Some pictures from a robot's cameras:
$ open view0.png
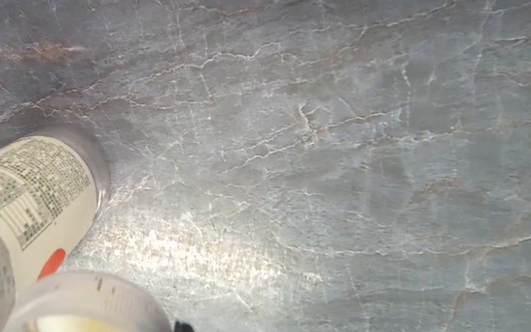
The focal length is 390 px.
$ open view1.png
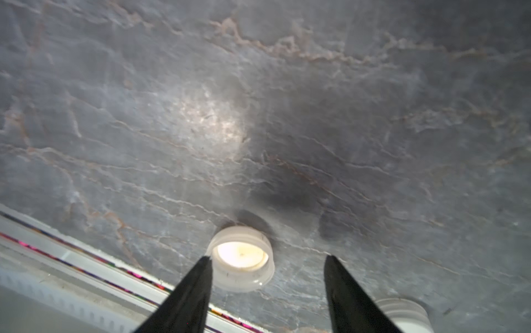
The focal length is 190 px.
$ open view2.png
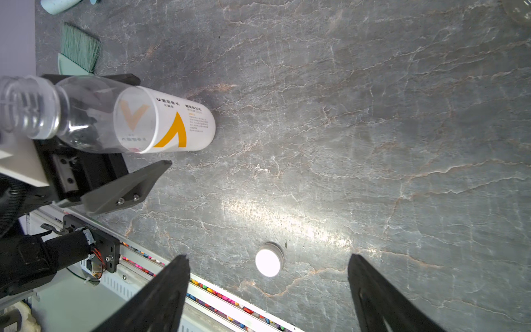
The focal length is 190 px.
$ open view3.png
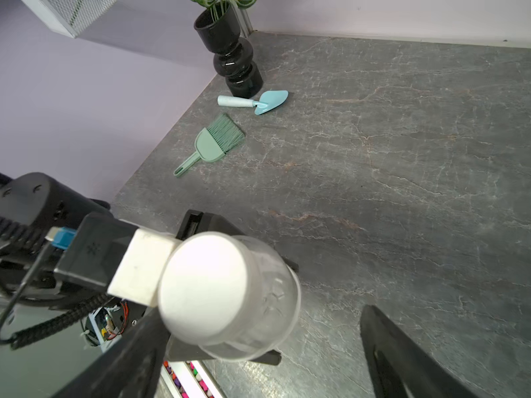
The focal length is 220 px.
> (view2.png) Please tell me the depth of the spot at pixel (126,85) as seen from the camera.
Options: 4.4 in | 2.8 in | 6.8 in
6.8 in
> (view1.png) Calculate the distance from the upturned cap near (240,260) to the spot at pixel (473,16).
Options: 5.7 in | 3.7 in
5.7 in
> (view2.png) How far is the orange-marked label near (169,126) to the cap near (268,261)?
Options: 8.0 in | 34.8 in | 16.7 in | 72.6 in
8.0 in
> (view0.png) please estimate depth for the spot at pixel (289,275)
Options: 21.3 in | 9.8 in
9.8 in
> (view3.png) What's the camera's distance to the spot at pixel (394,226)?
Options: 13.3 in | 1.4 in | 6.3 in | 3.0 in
13.3 in
